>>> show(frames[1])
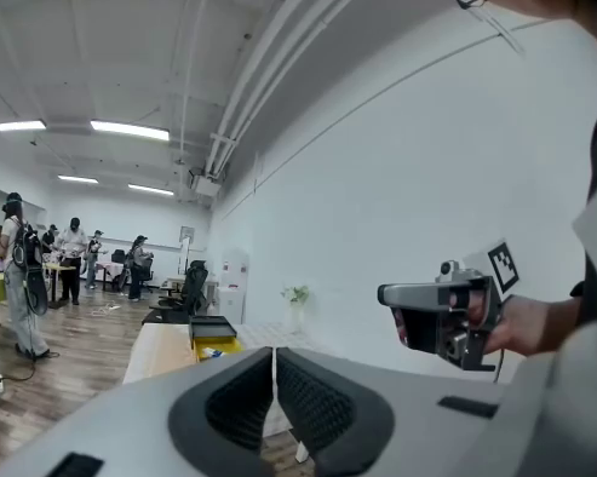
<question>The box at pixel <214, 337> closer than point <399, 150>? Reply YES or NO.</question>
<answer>YES</answer>
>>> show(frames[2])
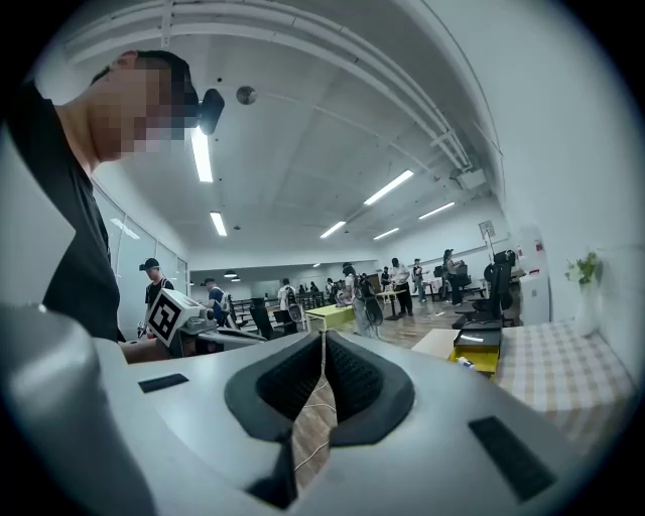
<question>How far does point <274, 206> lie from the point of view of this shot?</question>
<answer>428.0 centimetres</answer>
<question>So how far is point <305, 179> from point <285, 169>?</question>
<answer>57.9 centimetres</answer>
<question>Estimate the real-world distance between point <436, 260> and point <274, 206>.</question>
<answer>616.8 centimetres</answer>
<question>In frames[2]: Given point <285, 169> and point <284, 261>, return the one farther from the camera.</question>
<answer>point <284, 261></answer>
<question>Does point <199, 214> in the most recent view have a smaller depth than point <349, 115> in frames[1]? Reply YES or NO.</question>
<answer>NO</answer>
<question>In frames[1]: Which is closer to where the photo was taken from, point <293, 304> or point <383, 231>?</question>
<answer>point <383, 231></answer>
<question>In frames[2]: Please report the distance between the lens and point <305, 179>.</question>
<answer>343.5 centimetres</answer>
